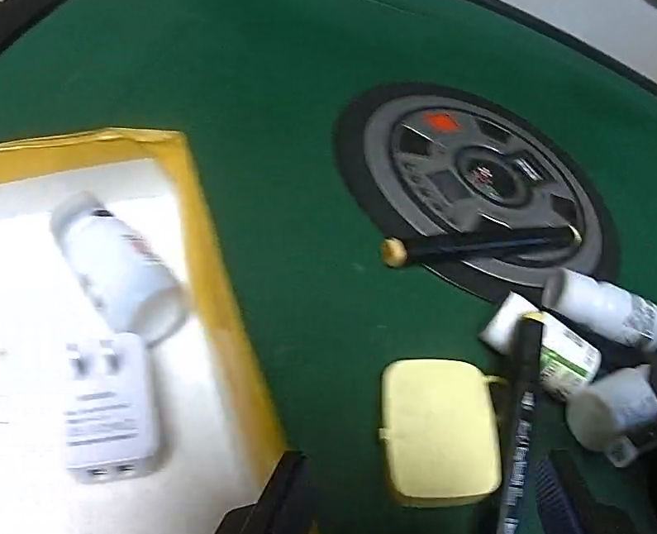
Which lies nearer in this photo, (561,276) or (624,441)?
(624,441)

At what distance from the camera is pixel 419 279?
0.27m

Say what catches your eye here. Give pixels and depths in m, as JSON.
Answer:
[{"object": "green felt table", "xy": [252, 59], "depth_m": 0.369}, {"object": "pale yellow rounded case", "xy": [442, 431], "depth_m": 0.194}, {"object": "smooth white bottle", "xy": [120, 266], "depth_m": 0.196}, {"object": "white tray", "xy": [219, 316], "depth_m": 0.199}, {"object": "boxy white charger", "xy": [107, 415], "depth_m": 0.170}, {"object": "black marker", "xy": [508, 481], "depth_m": 0.184}]

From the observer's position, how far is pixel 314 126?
0.34 m

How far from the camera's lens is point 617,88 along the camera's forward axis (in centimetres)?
58.1

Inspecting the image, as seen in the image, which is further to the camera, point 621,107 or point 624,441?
point 621,107

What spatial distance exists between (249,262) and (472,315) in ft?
0.40

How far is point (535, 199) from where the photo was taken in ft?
1.15

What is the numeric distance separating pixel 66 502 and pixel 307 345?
0.13 metres

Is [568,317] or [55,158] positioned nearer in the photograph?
[55,158]

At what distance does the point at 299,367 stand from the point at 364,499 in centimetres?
6.5

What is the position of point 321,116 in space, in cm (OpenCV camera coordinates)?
(-0.7, -10.4, 34.4)

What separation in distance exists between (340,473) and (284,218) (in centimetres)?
13.9

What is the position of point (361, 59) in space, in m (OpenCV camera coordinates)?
(0.022, -0.177, 0.410)

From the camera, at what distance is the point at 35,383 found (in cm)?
17.1

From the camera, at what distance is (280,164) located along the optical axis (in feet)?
0.99

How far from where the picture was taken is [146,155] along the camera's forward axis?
22.4 centimetres

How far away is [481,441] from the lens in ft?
0.63
